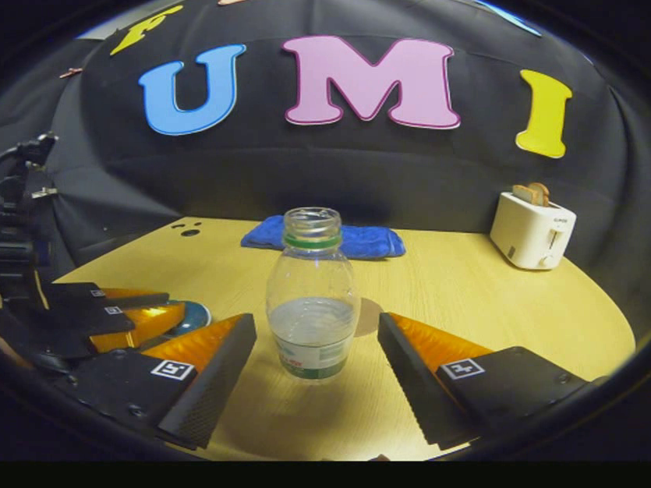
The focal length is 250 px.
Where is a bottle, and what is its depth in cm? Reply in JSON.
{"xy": [314, 305], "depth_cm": 15.3}
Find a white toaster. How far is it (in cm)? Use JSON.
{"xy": [529, 237], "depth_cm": 38.8}
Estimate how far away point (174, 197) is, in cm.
70.1
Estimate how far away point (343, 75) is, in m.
0.46
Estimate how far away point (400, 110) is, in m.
0.49
